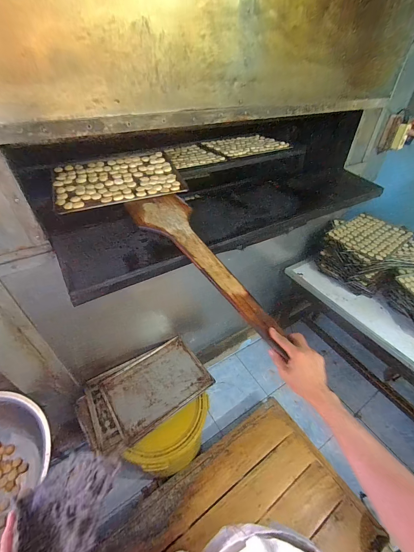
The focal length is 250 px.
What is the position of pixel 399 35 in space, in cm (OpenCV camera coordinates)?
(76.6, -95.5, 97.1)

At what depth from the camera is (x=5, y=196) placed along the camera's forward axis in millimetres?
666

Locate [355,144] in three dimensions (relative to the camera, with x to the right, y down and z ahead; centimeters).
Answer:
(76.5, -67.6, 125.7)

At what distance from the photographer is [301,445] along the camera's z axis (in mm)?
1318

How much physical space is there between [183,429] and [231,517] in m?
0.495

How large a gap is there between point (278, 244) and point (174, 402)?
122.9cm

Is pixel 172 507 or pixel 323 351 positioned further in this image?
pixel 323 351

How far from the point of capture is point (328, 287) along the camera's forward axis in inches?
55.67

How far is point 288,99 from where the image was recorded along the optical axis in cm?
94.4

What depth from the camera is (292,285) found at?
1.868 m

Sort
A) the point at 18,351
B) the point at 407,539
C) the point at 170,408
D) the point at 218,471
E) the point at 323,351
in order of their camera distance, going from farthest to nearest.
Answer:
the point at 323,351
the point at 218,471
the point at 170,408
the point at 18,351
the point at 407,539

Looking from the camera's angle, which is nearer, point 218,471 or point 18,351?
point 18,351

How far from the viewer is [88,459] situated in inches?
19.10

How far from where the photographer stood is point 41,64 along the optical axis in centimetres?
56.9

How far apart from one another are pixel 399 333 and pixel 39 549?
145.5cm

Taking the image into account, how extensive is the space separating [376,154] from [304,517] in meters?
1.898

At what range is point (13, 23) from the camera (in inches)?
20.50

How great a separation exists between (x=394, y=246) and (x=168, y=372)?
1.382 metres

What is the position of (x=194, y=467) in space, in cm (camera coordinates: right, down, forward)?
(-6.1, 96.1, 122.1)

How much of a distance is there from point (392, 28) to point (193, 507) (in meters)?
2.182

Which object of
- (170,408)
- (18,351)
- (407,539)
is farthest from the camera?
(170,408)

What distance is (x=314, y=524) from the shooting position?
1102 mm

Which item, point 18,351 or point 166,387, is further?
point 166,387
